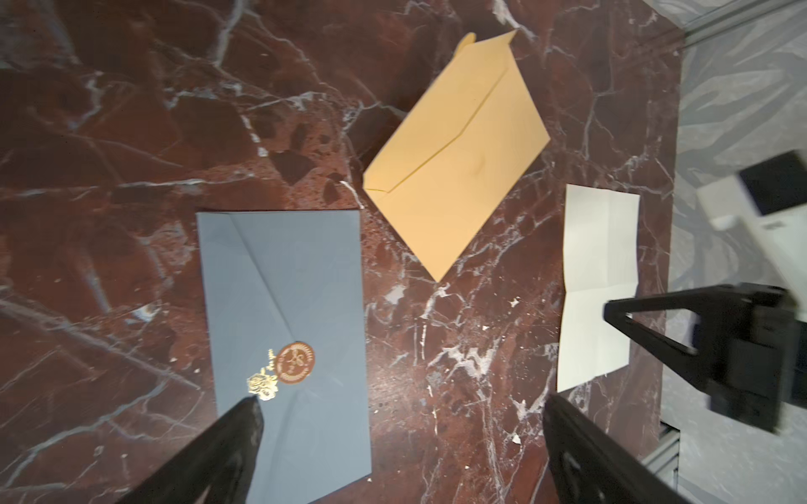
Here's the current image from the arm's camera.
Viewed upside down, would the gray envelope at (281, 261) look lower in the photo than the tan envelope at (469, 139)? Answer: No
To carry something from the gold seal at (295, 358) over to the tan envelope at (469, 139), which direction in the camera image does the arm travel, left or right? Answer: Right
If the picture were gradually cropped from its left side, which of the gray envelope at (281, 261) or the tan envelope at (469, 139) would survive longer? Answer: The tan envelope
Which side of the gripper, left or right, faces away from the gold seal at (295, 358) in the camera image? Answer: Right
